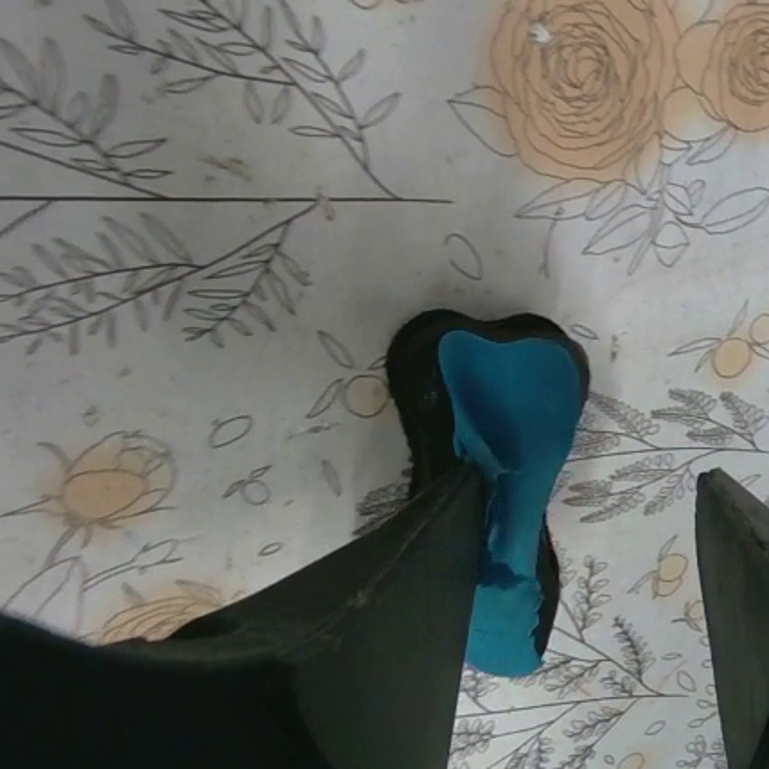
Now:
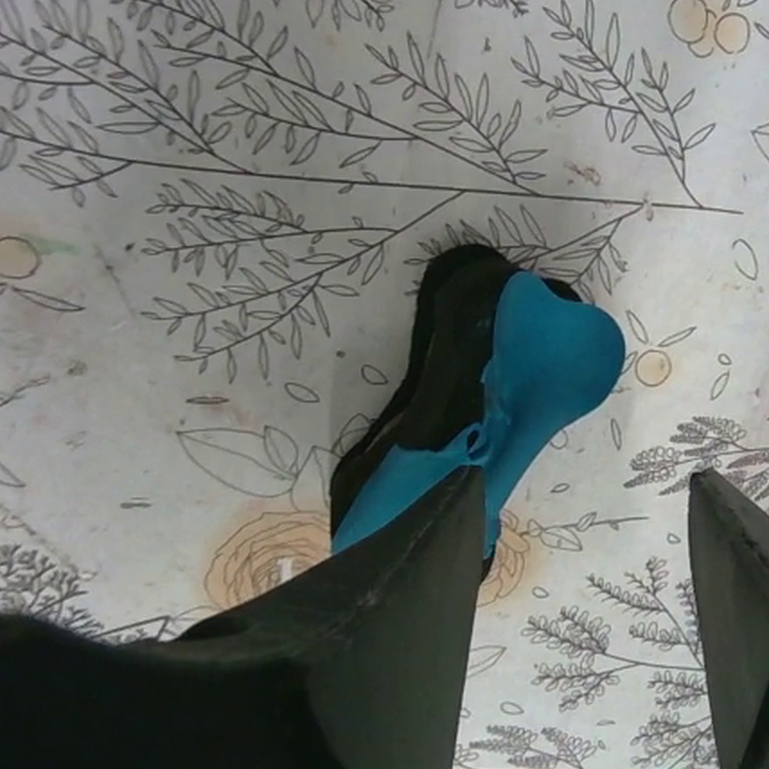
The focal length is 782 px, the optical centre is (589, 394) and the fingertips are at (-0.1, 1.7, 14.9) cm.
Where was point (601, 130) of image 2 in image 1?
[240, 109]
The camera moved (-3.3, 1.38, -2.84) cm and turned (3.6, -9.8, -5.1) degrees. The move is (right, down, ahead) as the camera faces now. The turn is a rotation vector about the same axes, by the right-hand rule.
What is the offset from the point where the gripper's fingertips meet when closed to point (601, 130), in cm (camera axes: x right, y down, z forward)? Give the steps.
Match in image 1: (240, 109)
Lens distortion: small
Without the rotation = (240, 109) rotated by (-3.6, 9.8, 5.1) degrees = (418, 156)
Disparity in x = 418 - 601 = -183 px
Pixels from centre = 418 - 589 = -171 px
Depth = (focal length * move right - pixels from centre * move ahead) / disparity = (782 * (-3.3) - (-171) * (-2.84)) / (-183) = (-2580.6 - 485.64) / (-183) = -3066.24 / (-183) = 16.8 cm
Right of the camera = (x - centre x) * depth / focal length = (601 - 589) * 16.8 / 782 = 0.3 cm
Down from the camera = (y - centre y) * depth / focal length = (130 - 394) * 16.8 / 782 = -5.7 cm
From the fingertips = (right, down, depth) - fingertips = (0.3, -5.7, 16.8) - (-0.1, 1.7, 14.9) = (0.4, -7.4, 1.9) cm
Would the fingertips close on that exact spot? no
